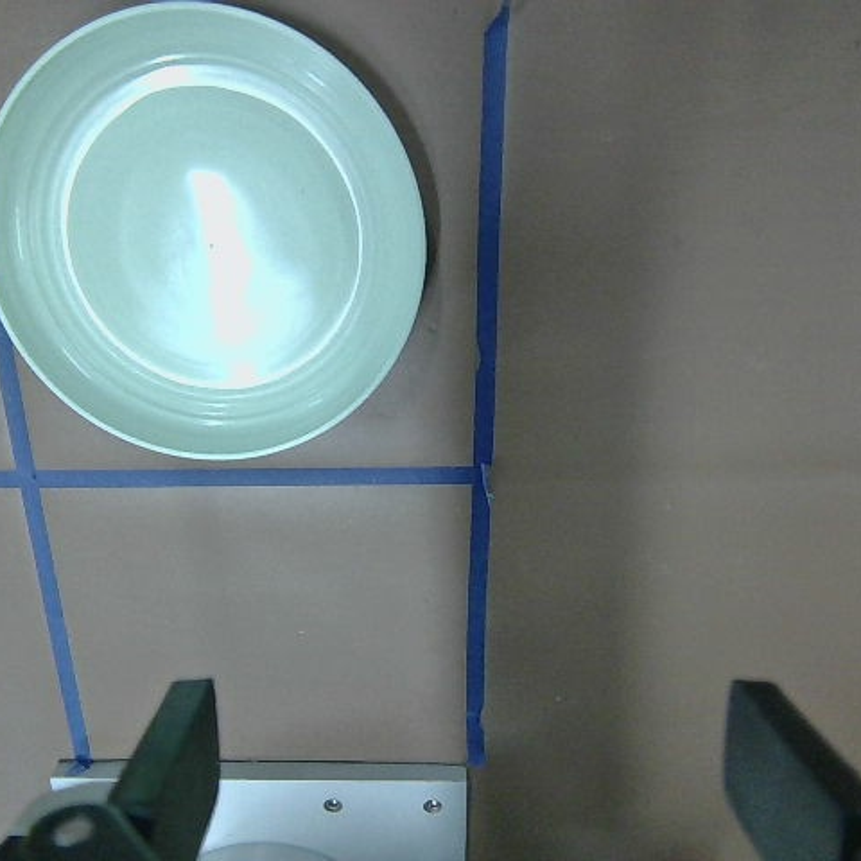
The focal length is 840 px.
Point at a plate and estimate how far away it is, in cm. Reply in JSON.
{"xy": [198, 225], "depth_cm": 38.1}
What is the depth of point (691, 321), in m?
0.40
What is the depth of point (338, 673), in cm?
48.0
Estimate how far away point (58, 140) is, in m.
0.36
